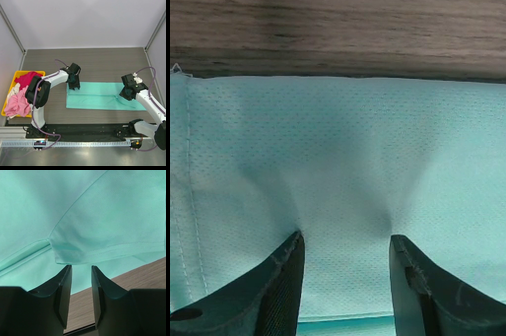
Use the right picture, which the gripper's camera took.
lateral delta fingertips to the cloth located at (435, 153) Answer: 31 millimeters right
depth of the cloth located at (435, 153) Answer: Approximately 135 millimeters
